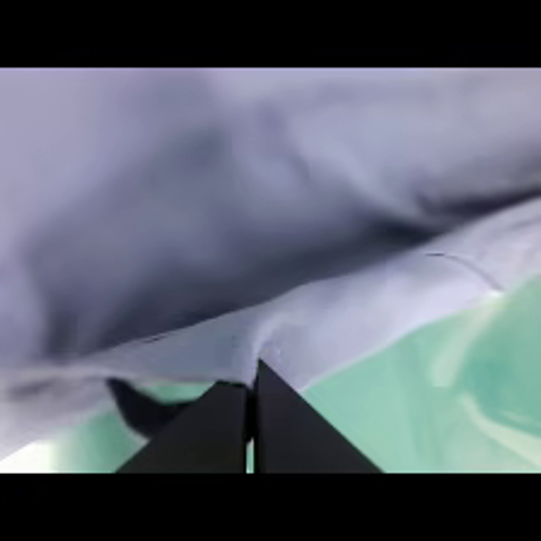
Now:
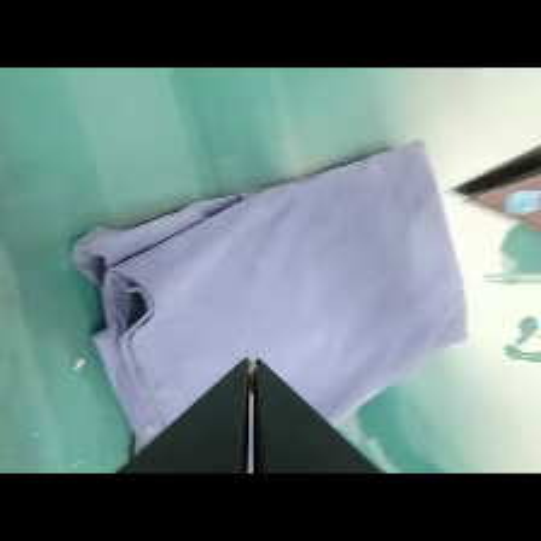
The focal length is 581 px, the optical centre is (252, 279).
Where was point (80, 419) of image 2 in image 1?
out of view
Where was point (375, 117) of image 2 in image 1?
out of view
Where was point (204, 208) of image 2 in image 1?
out of view
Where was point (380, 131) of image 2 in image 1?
out of view
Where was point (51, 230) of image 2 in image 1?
out of view
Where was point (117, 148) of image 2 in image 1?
out of view
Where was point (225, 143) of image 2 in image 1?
out of view
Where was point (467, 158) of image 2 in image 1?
out of view
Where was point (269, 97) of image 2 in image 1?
out of view
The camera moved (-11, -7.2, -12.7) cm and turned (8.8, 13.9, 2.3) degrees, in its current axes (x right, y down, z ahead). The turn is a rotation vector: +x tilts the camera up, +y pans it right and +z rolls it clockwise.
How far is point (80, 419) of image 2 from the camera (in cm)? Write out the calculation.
Same point in image 1: out of view, so can't triangulate
Estimated depth ≈ 36.3 cm
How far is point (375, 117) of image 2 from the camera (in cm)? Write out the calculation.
Same point in image 1: out of view, so can't triangulate
Estimated depth ≈ 50.3 cm
